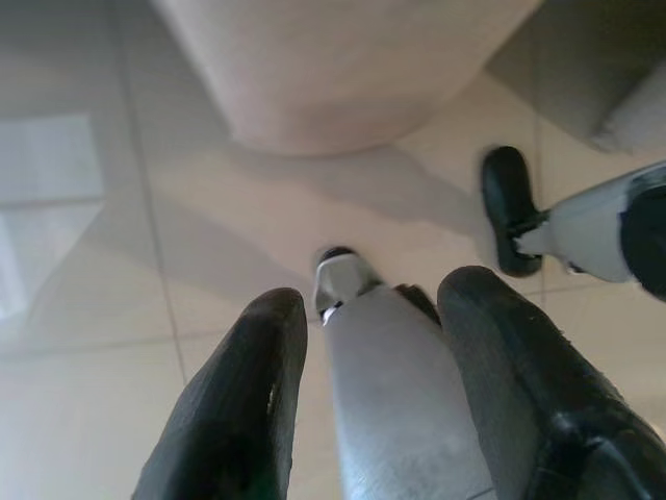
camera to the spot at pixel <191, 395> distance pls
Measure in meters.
Close to 0.063 m.

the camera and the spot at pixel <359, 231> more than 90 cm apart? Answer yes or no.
No

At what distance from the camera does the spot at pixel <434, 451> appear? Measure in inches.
The spot at pixel <434, 451> sits about 5.4 in away.

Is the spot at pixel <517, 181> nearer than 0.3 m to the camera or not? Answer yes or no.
No

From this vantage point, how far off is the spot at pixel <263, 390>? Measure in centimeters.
Around 6.3 cm.

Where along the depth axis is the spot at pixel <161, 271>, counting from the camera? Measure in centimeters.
That's 63.7 cm.

